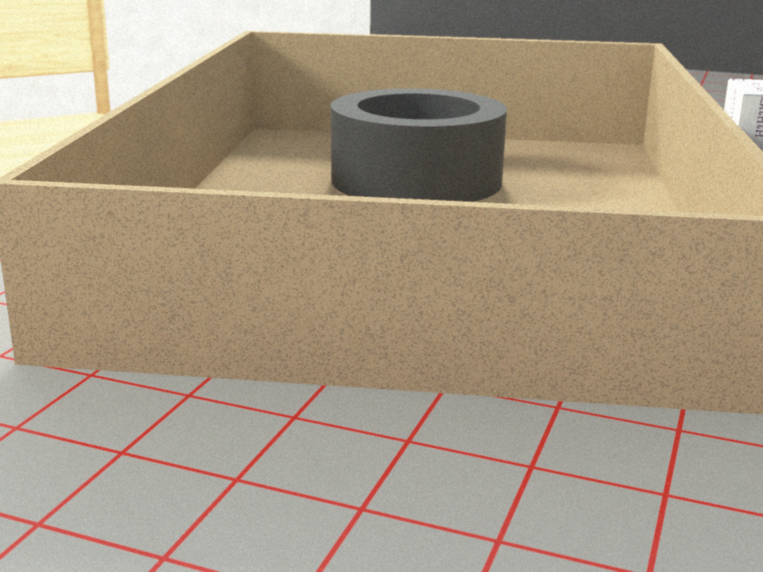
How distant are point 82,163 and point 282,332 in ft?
0.436

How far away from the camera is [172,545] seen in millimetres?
296

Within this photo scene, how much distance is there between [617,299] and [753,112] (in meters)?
0.169

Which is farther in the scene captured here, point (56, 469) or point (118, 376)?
point (118, 376)

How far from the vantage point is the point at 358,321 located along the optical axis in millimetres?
377

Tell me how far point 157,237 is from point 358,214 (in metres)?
0.076

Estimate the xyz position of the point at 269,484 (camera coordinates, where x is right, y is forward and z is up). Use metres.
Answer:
(-0.036, 0.326, -0.064)

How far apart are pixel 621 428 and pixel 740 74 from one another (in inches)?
30.17

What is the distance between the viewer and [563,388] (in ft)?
1.241

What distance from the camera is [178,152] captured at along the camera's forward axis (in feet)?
1.902

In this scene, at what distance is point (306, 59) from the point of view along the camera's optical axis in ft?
2.423

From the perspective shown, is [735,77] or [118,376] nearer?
[118,376]

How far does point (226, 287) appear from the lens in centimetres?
37.8

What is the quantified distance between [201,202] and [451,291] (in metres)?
0.097

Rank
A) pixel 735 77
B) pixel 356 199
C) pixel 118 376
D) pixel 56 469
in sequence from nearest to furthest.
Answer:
pixel 56 469 < pixel 356 199 < pixel 118 376 < pixel 735 77

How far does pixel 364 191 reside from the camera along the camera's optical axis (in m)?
0.598

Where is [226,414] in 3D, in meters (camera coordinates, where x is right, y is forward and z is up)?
(-0.056, 0.367, -0.047)

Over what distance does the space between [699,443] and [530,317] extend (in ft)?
0.242

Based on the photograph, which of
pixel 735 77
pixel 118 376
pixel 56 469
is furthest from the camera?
pixel 735 77

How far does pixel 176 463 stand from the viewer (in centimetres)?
33.6

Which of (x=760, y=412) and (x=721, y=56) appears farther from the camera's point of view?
(x=721, y=56)

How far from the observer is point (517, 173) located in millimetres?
659

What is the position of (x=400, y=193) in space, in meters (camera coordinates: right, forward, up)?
(0.011, 0.588, 0.054)
